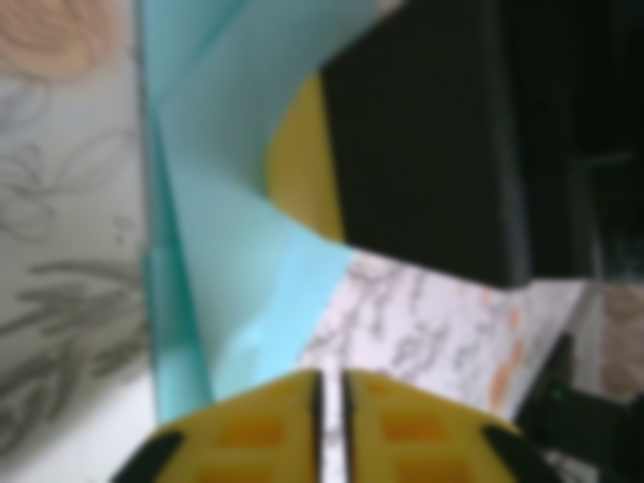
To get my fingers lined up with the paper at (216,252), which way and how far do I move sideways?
33 mm left.
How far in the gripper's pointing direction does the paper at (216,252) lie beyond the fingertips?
32 mm.
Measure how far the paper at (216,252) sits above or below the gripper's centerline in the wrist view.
20 mm up.
